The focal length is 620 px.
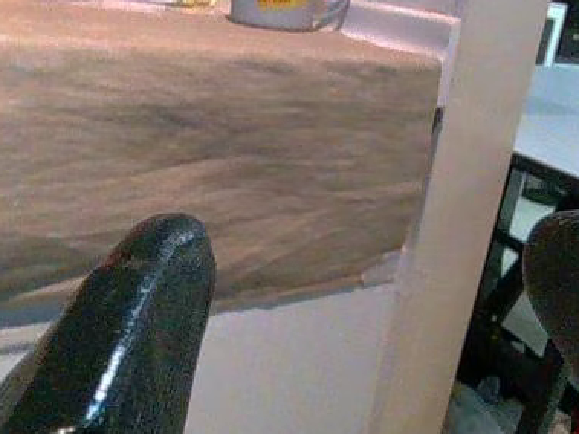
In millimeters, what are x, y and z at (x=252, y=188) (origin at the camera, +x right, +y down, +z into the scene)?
(-25, -20, 434)

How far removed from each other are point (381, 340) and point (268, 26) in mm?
309

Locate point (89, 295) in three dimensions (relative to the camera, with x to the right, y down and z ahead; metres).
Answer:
(-0.024, 0.009, 0.075)

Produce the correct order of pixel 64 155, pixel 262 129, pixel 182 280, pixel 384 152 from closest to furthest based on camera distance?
1. pixel 182 280
2. pixel 64 155
3. pixel 262 129
4. pixel 384 152

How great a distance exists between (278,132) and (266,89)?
1.29 inches

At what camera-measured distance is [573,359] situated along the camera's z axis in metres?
0.09

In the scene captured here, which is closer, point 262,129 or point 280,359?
point 262,129

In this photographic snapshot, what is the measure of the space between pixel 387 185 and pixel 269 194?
108mm

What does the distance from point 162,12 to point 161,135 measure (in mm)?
233

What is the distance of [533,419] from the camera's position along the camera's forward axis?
0.65 meters

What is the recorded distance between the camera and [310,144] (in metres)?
0.44

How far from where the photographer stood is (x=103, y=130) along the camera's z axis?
362 millimetres

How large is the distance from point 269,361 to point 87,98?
275 mm

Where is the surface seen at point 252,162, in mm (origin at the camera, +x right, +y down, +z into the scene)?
(-25, -38, 425)

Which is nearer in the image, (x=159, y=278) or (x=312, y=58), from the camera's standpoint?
(x=159, y=278)

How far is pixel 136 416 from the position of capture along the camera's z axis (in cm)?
6.7

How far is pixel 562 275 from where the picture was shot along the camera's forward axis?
9.0 centimetres

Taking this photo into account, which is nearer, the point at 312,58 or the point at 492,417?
the point at 312,58

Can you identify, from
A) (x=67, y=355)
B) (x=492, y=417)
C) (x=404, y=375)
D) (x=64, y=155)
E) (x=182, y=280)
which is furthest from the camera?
(x=492, y=417)

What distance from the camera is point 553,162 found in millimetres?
551

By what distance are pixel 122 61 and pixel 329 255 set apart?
0.751 feet

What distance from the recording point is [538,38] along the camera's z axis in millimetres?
517

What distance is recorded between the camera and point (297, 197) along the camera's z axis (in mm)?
457
